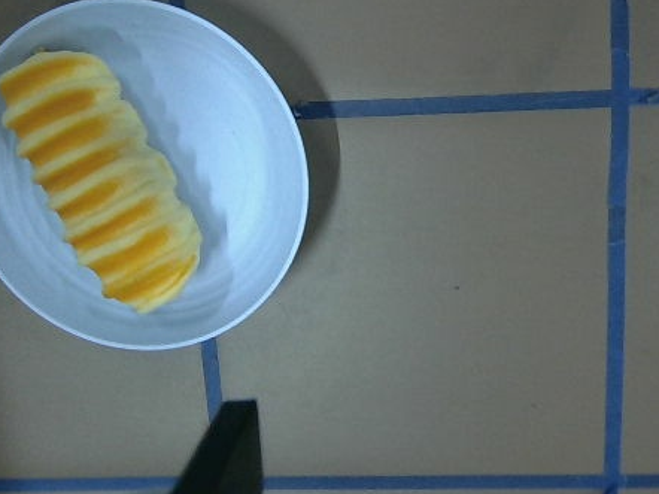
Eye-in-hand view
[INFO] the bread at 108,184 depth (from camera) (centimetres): 36.5
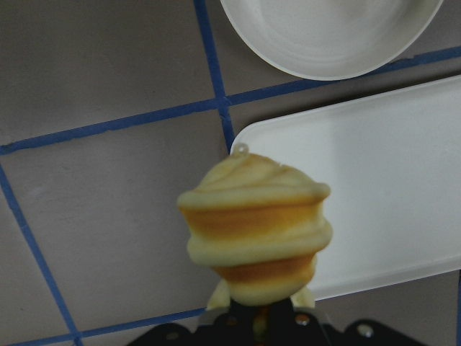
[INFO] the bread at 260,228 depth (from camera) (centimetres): 11.4
